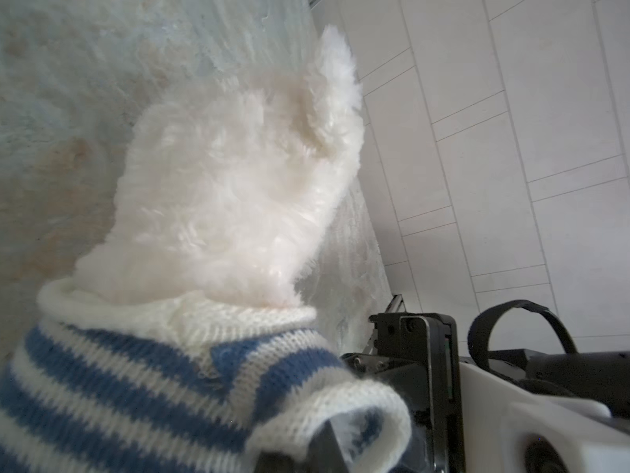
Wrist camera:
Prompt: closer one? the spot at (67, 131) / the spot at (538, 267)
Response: the spot at (67, 131)

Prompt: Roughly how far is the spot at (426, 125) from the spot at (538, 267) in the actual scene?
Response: about 14.5 inches

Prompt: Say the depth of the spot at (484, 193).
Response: about 23.6 inches

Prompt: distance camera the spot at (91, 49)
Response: about 7.7 inches

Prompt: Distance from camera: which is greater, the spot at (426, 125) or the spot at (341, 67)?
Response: the spot at (426, 125)

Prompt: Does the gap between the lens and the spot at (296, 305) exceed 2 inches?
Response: yes

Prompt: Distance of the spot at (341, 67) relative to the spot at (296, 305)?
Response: about 3.5 inches

